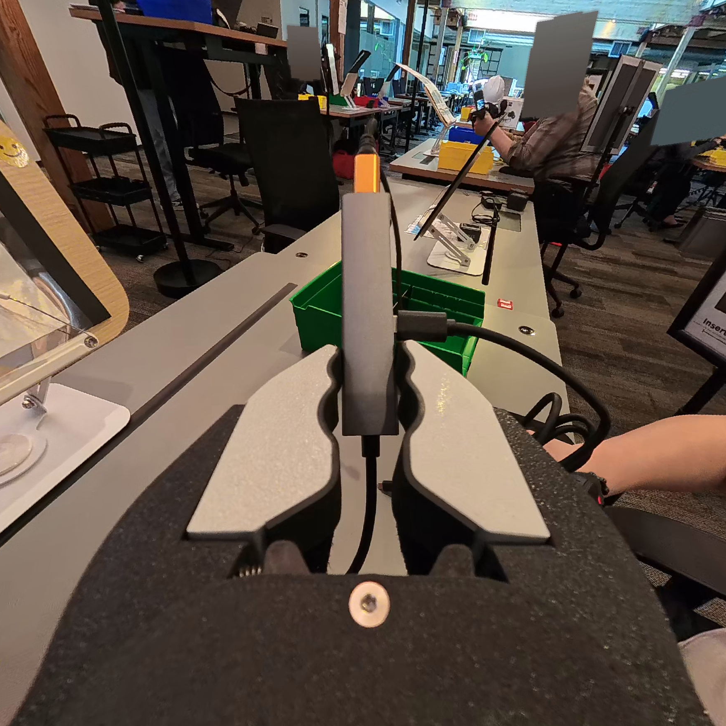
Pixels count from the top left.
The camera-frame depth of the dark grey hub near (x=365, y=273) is 13.8 cm.
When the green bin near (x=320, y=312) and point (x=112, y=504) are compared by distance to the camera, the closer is point (x=112, y=504).
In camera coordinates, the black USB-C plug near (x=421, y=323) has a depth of 13.6 cm.
